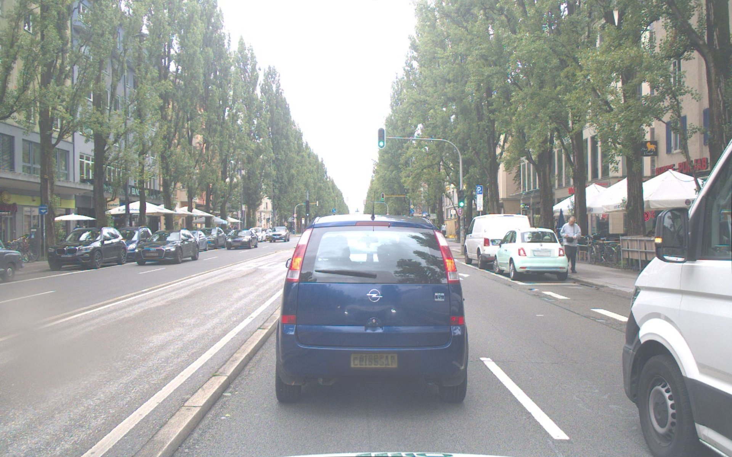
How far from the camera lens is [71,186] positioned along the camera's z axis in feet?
140

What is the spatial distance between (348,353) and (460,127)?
42271mm

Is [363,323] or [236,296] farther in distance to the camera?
[236,296]

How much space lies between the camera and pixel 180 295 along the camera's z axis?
1291 cm

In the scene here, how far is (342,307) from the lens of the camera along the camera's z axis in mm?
4939

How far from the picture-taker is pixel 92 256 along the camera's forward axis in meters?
24.9

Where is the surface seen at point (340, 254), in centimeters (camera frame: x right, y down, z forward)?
(-29, 25, 558)

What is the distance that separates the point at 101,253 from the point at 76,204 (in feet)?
81.2

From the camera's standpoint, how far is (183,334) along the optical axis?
320 inches

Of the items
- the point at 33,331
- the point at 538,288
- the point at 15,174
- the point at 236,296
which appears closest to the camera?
the point at 33,331

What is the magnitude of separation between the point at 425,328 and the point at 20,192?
137ft

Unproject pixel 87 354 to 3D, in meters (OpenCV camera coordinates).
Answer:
(-3.14, 1.37, 6.80)

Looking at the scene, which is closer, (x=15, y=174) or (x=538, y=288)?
(x=538, y=288)

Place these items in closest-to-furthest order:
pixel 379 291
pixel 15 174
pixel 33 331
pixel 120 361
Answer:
pixel 379 291, pixel 120 361, pixel 33 331, pixel 15 174

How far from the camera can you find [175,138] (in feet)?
177

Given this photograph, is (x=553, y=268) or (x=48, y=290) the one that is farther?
(x=553, y=268)

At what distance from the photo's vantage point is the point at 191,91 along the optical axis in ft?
176

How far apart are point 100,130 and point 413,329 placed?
32.7 metres

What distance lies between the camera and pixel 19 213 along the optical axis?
39513 millimetres

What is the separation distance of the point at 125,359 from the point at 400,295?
3357 millimetres

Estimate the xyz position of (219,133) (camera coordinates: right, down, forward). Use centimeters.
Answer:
(-1748, -1004, 7070)

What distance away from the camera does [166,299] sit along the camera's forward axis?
40.0ft

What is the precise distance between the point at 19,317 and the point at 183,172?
143ft
